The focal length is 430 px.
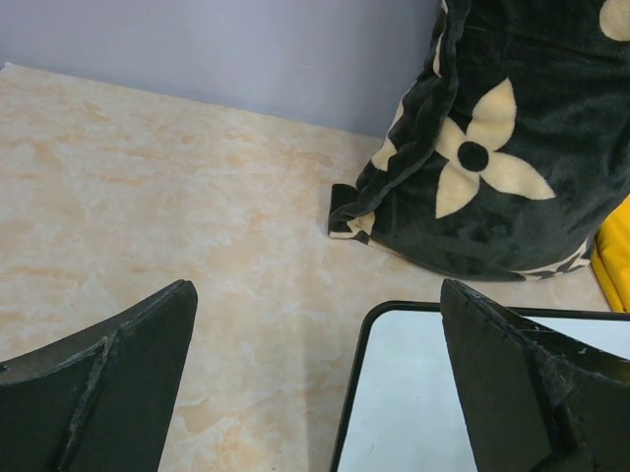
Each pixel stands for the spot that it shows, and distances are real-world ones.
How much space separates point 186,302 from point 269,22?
53.7 cm

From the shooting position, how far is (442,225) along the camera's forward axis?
0.502 metres

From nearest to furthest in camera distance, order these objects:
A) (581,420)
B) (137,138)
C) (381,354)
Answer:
(581,420)
(381,354)
(137,138)

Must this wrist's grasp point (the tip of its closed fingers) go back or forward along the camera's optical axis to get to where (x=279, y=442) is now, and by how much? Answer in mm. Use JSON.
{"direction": "forward", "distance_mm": 247}

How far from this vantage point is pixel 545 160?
1.397 ft

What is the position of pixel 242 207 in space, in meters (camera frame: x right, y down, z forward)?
(-0.094, -0.036, 0.551)

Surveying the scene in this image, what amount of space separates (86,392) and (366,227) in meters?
0.487

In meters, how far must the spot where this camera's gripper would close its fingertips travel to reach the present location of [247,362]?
0.312

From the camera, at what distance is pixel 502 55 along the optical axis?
39.6 cm

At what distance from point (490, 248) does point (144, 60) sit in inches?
21.26

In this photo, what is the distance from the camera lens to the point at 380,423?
317 millimetres

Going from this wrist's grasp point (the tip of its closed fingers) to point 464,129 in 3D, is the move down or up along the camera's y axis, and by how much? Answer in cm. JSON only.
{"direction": "up", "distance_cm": 13.0}

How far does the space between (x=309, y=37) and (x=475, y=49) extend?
26.6 centimetres

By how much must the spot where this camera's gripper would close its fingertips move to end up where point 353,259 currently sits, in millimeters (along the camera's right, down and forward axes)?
(49, 11, 402)

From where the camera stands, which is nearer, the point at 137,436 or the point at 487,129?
the point at 137,436

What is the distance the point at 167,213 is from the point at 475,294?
44.8 cm

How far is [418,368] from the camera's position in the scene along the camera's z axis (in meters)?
0.306

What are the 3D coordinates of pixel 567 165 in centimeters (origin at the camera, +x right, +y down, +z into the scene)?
(25.6, -7.1, 42.6)

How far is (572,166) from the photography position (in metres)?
0.427

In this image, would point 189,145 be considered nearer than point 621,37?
No

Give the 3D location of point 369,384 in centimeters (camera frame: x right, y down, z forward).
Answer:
(3.9, 10.6, 30.2)

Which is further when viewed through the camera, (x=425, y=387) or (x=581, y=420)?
(x=425, y=387)

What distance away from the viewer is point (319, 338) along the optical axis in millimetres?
469

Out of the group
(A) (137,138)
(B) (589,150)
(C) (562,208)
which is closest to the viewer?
(B) (589,150)

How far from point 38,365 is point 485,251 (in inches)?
19.93

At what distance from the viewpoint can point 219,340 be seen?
43.8 cm

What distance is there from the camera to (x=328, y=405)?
42.8 centimetres
